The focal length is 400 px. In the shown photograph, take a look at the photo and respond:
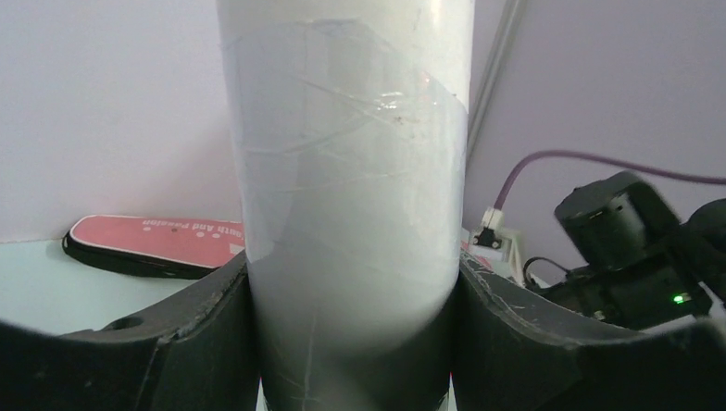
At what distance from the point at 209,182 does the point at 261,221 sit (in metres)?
0.663

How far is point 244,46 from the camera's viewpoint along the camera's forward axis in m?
0.078

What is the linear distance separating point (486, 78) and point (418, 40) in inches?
38.04

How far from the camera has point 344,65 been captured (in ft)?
0.239

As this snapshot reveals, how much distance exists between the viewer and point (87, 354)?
0.047 metres

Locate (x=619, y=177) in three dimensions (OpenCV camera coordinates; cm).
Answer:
(19.9, -2.2, 30.5)

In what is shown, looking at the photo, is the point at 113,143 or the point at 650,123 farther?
the point at 650,123

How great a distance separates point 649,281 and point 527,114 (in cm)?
67.8

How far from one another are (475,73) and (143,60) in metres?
0.696

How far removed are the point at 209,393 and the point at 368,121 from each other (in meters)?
0.065

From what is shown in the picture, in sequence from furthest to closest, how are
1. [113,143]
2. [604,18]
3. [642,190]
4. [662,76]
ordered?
[604,18] → [662,76] → [113,143] → [642,190]

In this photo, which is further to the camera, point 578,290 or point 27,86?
point 27,86

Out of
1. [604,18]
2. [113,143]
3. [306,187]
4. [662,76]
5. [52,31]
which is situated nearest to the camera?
[306,187]

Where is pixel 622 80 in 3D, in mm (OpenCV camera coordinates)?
(490, -237, 736)

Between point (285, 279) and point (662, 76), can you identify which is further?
point (662, 76)

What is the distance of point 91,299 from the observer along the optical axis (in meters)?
0.491

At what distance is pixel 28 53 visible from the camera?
0.496 metres

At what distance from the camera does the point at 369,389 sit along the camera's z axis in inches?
3.72

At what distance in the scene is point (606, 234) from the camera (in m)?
0.291

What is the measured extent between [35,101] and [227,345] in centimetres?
60.9

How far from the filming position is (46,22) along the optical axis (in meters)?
0.493

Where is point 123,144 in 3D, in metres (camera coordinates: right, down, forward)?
(-0.362, -0.092, 0.600)

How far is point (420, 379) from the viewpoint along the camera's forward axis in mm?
100
